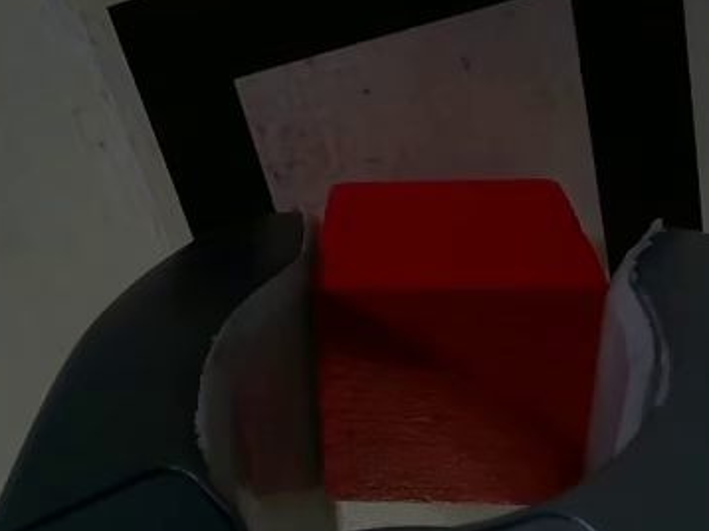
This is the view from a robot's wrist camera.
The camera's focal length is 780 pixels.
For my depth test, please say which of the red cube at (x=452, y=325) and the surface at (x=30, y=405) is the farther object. The surface at (x=30, y=405) is more distant.
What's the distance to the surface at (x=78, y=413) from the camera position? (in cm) About 8.0 centimetres from the camera.
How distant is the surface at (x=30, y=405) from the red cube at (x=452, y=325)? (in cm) Around 11.5 centimetres.
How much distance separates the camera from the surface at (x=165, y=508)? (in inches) I'd say 2.7 inches.
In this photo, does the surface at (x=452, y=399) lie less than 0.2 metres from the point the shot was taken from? yep
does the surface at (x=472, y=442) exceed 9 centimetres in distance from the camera yep
